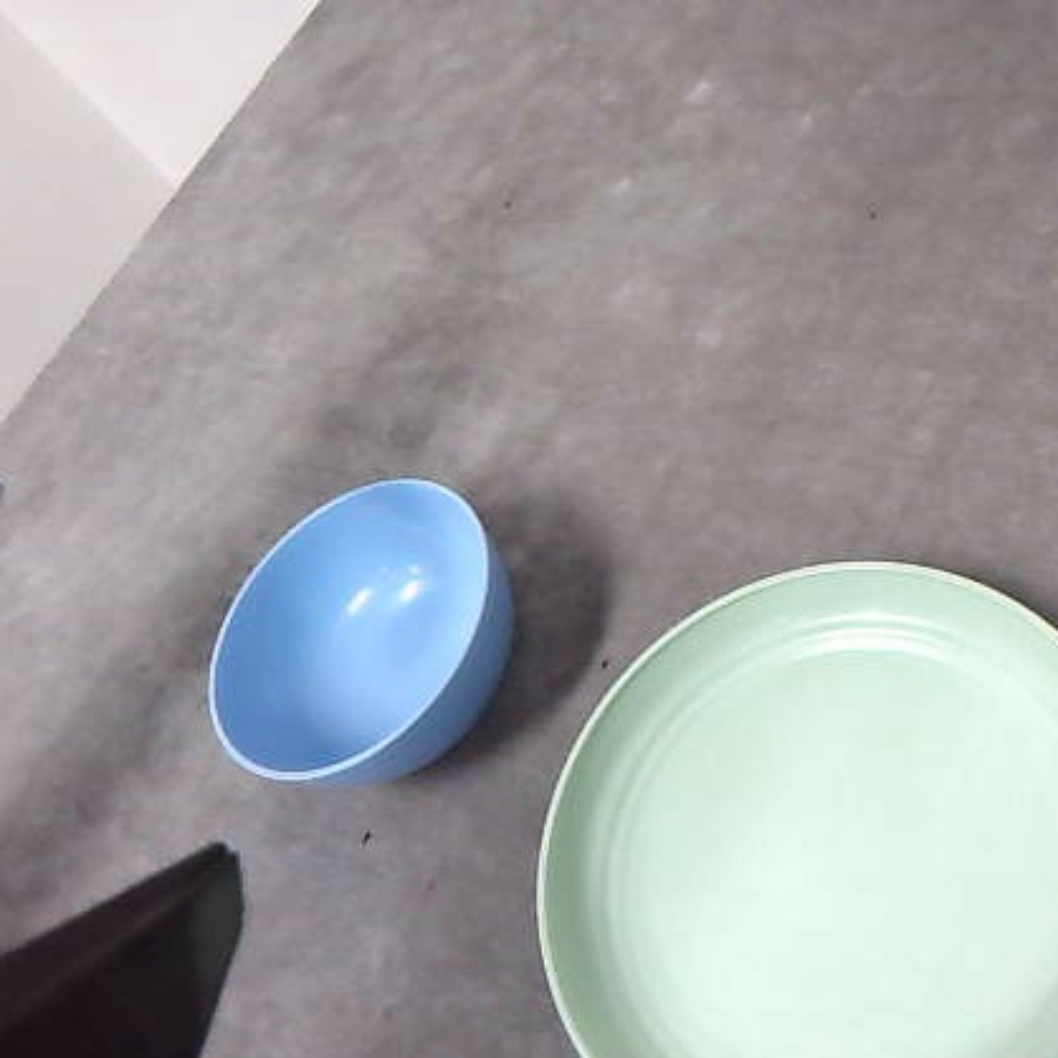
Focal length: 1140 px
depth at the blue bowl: 51 cm
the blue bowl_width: 13 cm
